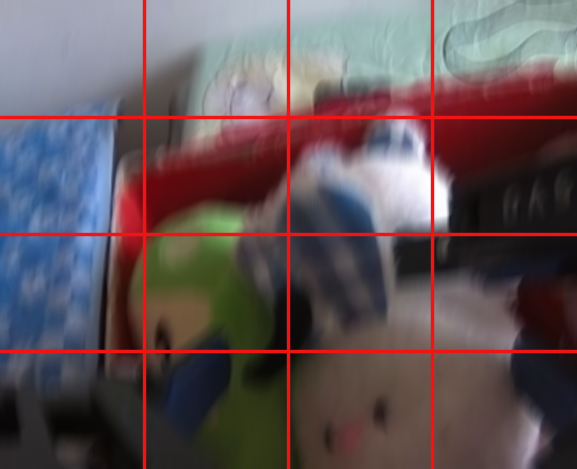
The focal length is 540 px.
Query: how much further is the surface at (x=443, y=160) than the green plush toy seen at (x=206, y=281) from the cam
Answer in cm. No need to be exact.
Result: roughly 10 centimetres
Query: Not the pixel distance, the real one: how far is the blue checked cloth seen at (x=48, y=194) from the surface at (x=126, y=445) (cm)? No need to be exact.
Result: roughly 47 centimetres
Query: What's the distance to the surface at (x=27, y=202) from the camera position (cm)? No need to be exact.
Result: roughly 49 centimetres
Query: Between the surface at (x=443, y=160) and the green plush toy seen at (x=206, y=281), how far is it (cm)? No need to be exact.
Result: roughly 16 centimetres
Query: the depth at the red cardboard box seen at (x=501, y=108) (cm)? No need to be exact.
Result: roughly 26 centimetres
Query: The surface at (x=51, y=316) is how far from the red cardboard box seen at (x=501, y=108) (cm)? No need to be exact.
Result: roughly 35 centimetres
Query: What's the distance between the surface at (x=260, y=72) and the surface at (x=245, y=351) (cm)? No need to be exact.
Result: roughly 44 centimetres
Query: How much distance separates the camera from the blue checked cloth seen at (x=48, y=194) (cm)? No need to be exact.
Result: roughly 49 centimetres
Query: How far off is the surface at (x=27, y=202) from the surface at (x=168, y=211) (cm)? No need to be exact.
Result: roughly 30 centimetres
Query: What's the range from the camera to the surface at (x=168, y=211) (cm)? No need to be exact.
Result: roughly 27 centimetres
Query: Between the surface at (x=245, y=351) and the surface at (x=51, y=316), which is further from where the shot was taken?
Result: the surface at (x=51, y=316)
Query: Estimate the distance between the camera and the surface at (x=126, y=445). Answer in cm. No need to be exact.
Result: roughly 8 centimetres
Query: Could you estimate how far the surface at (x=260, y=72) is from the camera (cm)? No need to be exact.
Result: roughly 55 centimetres
